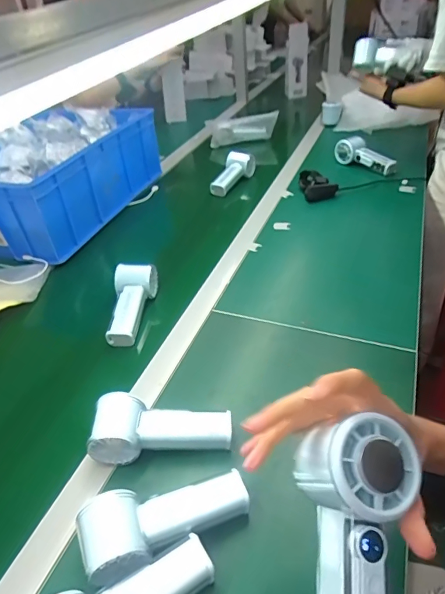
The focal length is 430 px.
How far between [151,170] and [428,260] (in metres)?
0.73

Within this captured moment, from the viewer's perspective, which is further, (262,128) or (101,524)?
(262,128)

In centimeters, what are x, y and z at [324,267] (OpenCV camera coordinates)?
(24.8, -7.3, 103.5)

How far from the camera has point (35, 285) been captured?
75.8 centimetres

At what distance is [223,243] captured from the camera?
1284 mm

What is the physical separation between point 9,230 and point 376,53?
0.95m

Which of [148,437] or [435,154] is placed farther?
[435,154]

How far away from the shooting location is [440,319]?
1.06m

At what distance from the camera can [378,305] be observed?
1.05m

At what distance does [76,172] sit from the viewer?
2.736 feet

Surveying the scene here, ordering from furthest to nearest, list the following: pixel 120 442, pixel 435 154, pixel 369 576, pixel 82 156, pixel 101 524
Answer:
pixel 435 154 → pixel 82 156 → pixel 120 442 → pixel 101 524 → pixel 369 576

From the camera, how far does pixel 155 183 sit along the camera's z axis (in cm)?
110.2

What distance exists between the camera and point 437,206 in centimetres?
97.8

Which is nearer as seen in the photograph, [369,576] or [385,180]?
[369,576]

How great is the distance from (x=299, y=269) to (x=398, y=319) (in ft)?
0.92

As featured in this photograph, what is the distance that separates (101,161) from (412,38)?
2.402ft

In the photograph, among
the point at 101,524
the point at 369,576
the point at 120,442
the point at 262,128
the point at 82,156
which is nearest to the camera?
the point at 369,576

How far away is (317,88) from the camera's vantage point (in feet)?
5.26

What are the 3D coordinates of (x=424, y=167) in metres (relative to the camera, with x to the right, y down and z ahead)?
(0.493, -0.316, 1.031)

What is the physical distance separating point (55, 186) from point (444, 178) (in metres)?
0.82

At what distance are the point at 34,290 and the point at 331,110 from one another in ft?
3.45

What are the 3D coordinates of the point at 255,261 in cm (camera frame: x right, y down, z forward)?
(8.3, -8.7, 104.6)

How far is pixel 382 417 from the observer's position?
0.825ft
